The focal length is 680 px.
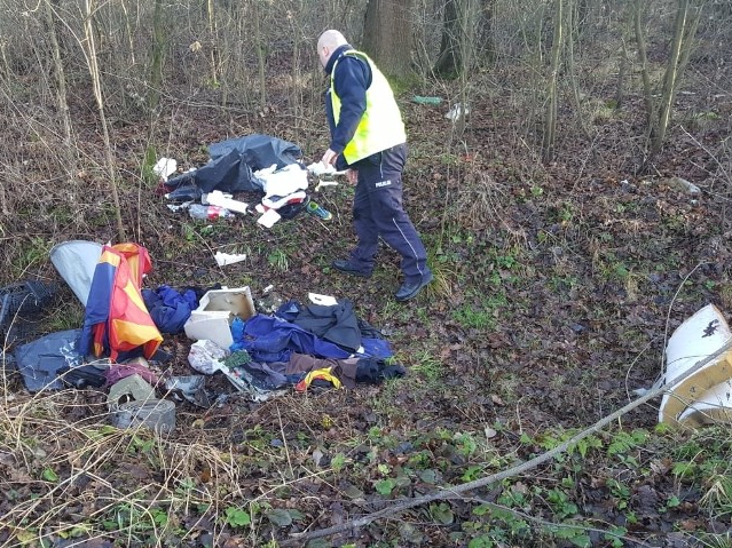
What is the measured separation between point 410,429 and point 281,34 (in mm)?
8681

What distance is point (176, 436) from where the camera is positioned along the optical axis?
393cm

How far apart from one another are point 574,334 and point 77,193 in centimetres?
458

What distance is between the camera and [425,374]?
16.2 ft

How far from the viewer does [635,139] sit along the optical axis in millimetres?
7856

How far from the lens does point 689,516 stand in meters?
3.14

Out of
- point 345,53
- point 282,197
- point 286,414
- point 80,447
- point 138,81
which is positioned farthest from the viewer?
point 138,81

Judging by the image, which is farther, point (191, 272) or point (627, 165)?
point (627, 165)

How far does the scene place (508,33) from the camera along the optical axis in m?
9.79

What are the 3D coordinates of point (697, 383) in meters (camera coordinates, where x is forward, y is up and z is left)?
(4.18, -0.65, -1.94)

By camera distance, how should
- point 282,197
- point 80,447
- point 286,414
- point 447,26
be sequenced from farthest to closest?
point 447,26
point 282,197
point 286,414
point 80,447

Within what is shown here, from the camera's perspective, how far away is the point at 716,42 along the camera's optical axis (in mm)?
9524

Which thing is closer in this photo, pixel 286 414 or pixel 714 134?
pixel 286 414

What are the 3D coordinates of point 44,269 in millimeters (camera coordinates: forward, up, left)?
(5741, 39, 2788)

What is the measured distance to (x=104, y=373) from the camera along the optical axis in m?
4.47

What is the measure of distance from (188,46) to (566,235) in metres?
6.10

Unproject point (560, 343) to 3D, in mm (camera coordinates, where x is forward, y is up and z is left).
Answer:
(5327, -533, -1477)

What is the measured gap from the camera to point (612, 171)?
24.5 feet

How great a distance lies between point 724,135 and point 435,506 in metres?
6.93

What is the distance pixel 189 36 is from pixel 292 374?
6729 millimetres

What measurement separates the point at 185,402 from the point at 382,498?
1862 mm

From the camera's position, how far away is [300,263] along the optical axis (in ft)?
20.3

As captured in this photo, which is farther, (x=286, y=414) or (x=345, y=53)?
(x=345, y=53)
